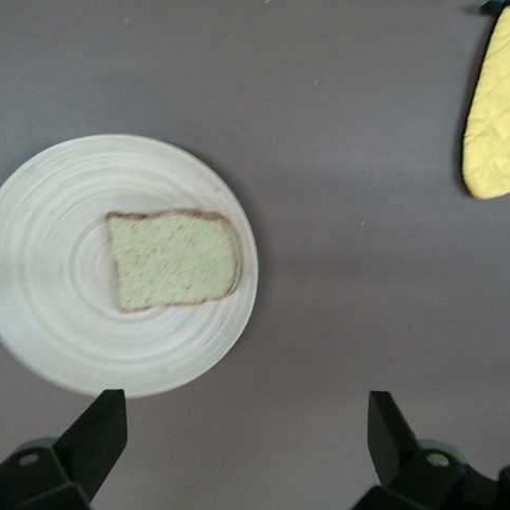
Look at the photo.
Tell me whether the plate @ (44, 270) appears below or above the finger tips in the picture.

above

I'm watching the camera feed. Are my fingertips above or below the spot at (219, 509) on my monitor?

above

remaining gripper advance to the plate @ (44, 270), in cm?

30.6

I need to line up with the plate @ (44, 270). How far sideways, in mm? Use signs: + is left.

252

